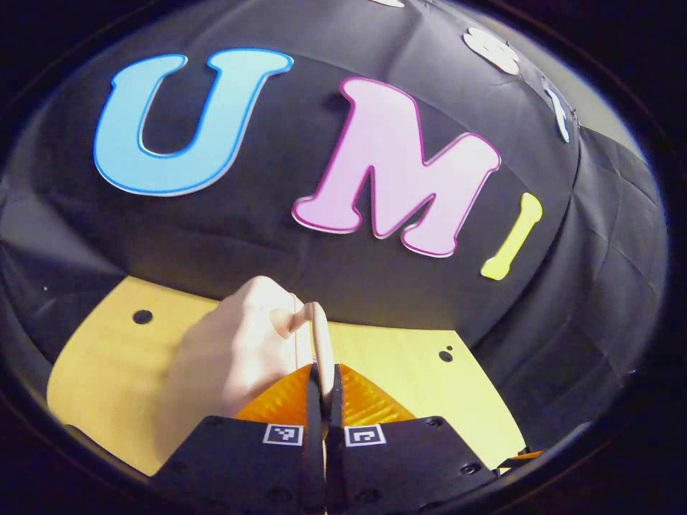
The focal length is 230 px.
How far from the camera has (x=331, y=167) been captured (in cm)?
32.3

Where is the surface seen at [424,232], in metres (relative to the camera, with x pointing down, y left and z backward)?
(-0.055, -0.160, -0.435)

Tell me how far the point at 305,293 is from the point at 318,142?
1.152ft

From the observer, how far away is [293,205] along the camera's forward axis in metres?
0.351

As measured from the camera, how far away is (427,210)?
0.405m

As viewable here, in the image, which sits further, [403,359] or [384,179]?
[403,359]

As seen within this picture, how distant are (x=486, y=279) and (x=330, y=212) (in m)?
0.505

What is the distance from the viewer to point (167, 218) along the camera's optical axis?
31.8 centimetres

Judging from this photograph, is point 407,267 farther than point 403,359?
No

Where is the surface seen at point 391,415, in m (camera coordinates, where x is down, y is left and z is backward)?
(0.075, -0.021, -0.074)

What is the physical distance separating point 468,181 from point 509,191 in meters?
0.168

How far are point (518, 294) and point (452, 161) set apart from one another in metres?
0.660

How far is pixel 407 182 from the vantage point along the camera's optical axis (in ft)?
1.189

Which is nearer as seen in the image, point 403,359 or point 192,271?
point 192,271

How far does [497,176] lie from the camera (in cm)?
39.9

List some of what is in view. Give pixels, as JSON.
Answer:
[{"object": "thin beige lid handle", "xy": [322, 335]}]

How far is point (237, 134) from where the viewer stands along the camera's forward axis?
0.257 m

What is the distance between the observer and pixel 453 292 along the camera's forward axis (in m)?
0.583
